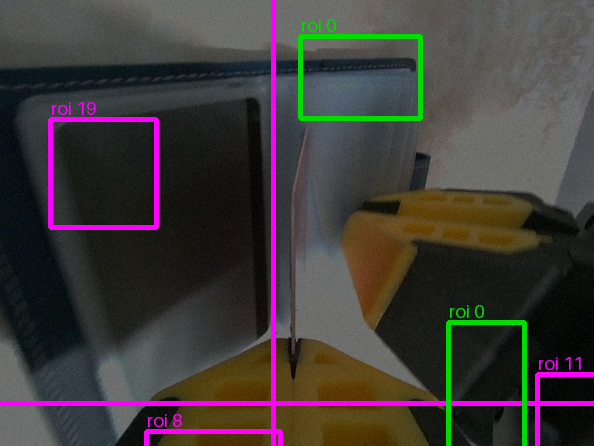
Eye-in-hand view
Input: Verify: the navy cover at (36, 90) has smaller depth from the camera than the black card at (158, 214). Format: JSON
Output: {"answer": true}
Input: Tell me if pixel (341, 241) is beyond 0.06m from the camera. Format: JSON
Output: {"answer": true}
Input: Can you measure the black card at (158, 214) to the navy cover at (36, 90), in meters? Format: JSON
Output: {"answer_m": 0.036}
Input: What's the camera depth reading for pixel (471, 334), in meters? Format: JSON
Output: {"answer_m": 0.103}
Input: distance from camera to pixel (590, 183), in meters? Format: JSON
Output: {"answer_m": 0.520}
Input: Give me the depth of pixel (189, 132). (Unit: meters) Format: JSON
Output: {"answer_m": 0.092}
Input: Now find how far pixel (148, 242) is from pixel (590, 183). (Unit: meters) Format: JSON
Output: {"answer_m": 0.637}
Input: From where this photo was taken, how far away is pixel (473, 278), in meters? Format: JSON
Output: {"answer_m": 0.099}
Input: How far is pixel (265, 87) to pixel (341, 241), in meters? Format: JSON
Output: {"answer_m": 0.063}
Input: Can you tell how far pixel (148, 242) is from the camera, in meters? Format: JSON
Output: {"answer_m": 0.092}
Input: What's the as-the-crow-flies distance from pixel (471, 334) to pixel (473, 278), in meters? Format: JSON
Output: {"answer_m": 0.017}
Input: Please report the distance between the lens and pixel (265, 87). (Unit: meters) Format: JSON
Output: {"answer_m": 0.106}
